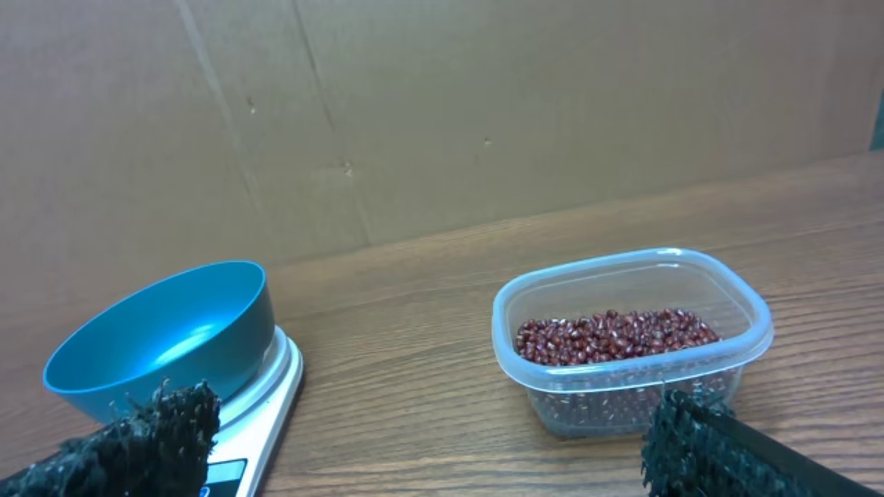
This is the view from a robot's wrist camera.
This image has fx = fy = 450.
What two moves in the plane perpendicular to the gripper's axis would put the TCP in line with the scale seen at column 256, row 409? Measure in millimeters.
The in-plane displacement from the gripper axis to the scale seen at column 256, row 409 amounts to 145 millimeters left and 192 millimeters down.
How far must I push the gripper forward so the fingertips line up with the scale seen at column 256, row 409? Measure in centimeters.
The scale seen at column 256, row 409 lies ahead of the gripper tips, along the gripper axis, by 19.4 centimeters.
